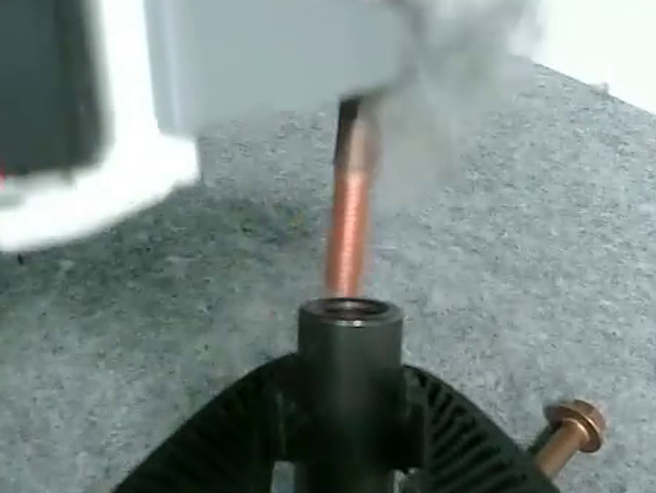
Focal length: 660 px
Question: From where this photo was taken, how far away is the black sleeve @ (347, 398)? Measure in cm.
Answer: The camera is 11.1 centimetres from the black sleeve @ (347, 398).

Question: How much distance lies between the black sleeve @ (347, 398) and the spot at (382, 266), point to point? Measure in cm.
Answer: Looks like 18.1 centimetres.

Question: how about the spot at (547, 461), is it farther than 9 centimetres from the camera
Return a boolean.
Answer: true

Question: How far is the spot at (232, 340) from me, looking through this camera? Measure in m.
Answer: Estimated at 0.252 metres.

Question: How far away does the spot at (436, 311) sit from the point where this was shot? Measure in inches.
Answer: It's roughly 10.7 inches from the lens.

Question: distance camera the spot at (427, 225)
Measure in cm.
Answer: It's about 31.5 centimetres away.

